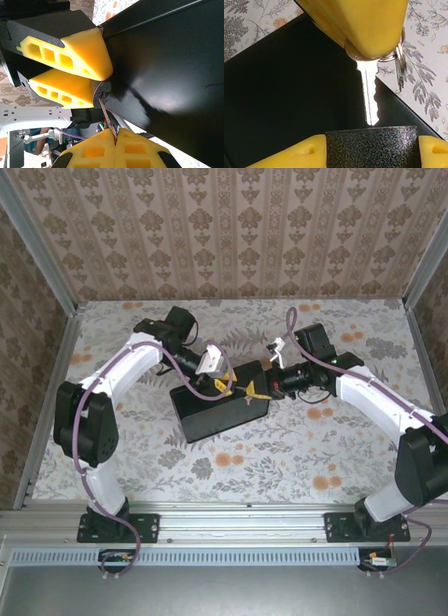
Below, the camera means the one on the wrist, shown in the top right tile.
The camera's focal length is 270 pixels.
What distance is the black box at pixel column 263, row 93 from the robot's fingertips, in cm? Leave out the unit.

5.8

